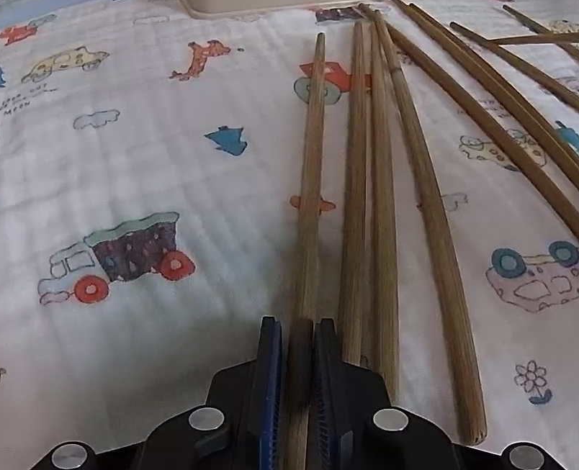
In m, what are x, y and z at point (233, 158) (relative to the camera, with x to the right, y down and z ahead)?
(-0.022, -0.030, 0.170)

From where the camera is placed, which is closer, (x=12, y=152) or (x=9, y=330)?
(x=9, y=330)

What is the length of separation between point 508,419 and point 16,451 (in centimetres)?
14.5

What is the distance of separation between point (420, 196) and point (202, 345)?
9.7 cm

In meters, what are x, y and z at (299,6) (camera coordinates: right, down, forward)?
(0.006, -0.144, 0.255)

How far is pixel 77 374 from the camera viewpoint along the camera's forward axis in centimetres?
11.5

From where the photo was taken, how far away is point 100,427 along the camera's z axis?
0.107 meters

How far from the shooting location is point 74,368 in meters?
0.116

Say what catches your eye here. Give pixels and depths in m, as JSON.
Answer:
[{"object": "chopstick", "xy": [309, 189], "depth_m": 0.161}]

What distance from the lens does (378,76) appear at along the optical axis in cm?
20.7

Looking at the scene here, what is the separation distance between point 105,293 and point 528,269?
0.148 m

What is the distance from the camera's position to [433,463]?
0.065 meters

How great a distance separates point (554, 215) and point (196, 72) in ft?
0.584

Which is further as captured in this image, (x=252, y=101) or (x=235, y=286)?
(x=252, y=101)

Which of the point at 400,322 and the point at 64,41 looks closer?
the point at 400,322

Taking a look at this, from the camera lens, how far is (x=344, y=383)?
9.1cm

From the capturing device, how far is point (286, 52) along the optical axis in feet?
0.721

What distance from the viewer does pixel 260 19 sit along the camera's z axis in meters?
0.242
